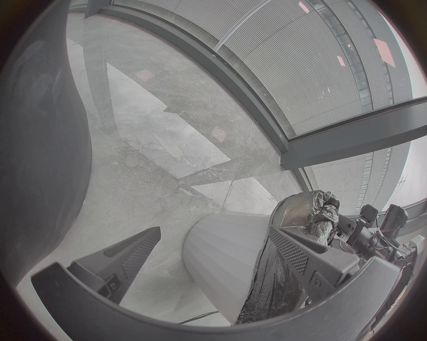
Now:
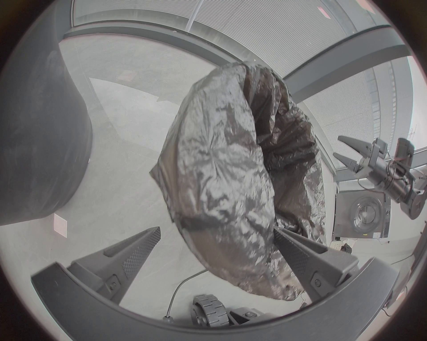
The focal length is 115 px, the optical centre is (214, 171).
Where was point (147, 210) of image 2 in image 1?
[149, 270]
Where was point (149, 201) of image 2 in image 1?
[153, 263]
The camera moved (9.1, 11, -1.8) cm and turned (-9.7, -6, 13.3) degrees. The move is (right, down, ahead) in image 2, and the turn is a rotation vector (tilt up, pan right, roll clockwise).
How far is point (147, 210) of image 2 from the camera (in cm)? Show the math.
Same point in image 1: (149, 270)
Lens distortion: too large to triangulate
Depth by eye ~ 24.5 cm
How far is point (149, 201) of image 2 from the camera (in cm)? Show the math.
Same point in image 1: (153, 263)
Lens distortion: too large to triangulate
Depth by eye ~ 25.0 cm
